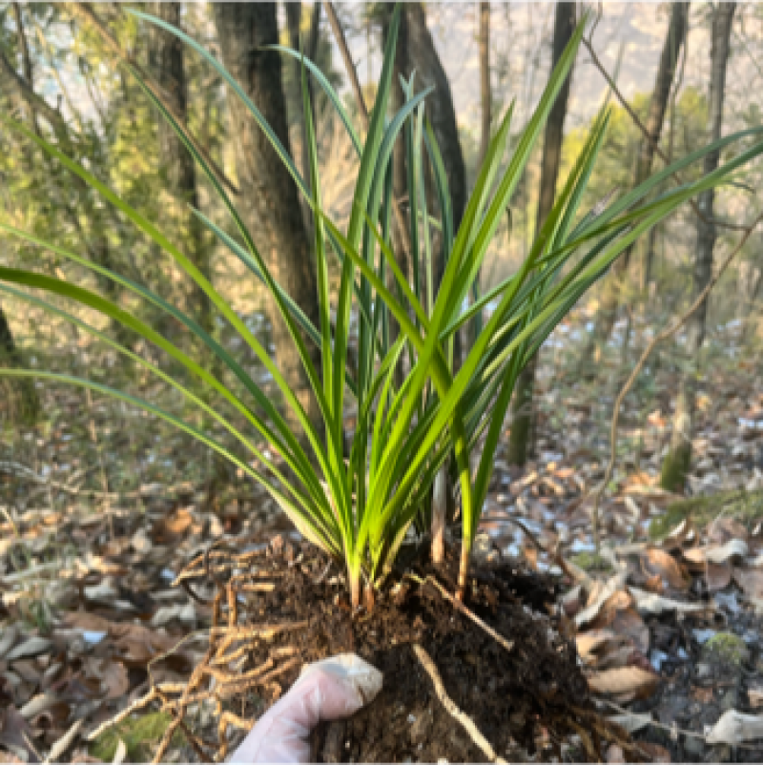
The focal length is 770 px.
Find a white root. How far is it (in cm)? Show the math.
Location: (453, 706)
Edge pixels: (413, 645), (494, 761)
Apparent size = sqrt((494 - 413)**2 + (761 - 645)**2) = 141 px
Real size ~ 5.3 cm
Depth = focal length * real size / apparent size = 770 * 5.3 / 141 = 28.9 cm
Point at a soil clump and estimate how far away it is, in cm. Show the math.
Location: (454, 644)
Edge pixels: (239, 604), (591, 707)
Apparent size = sqrt((591 - 239)**2 + (707 - 604)**2) = 367 px
Real size ~ 14.9 cm
Depth = focal length * real size / apparent size = 770 * 14.9 / 367 = 31.3 cm
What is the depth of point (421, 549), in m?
0.333
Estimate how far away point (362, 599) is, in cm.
31.6
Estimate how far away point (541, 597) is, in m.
0.352
